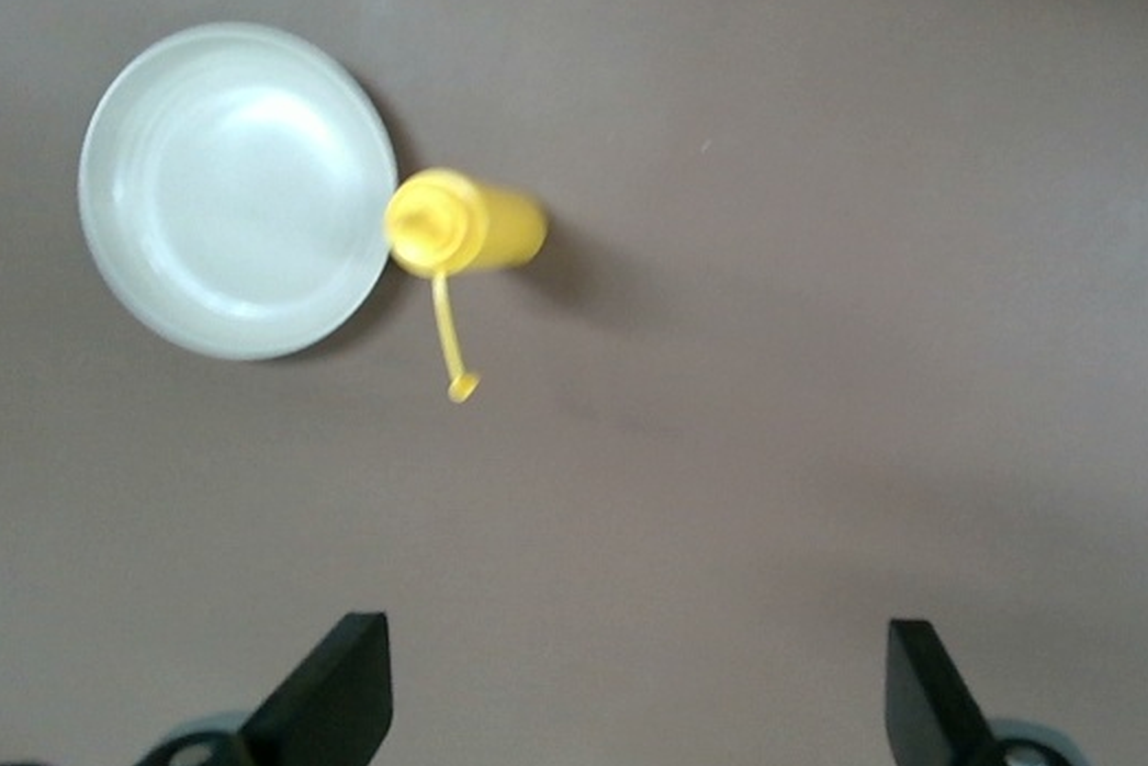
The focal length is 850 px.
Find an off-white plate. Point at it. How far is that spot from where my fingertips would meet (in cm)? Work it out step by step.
Where the fingertips would meet: pixel (645, 637), depth: about 16.4 cm
Off-white plate: pixel (240, 176), depth: about 53.1 cm
Ahead = object depth - fingertip depth = 53.1 - 16.4 = 36.7 cm
Right of the fingertips: about -27.9 cm
Down from the fingertips: about -15.5 cm
Straight-line distance = sqrt(ahead^2 + right^2 + down^2) = sqrt(36.7^2 + (-27.9)^2 + (-15.5)^2) = 48.6 cm
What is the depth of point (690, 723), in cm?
56.6
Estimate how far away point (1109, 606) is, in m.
0.543
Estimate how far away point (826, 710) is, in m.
0.560
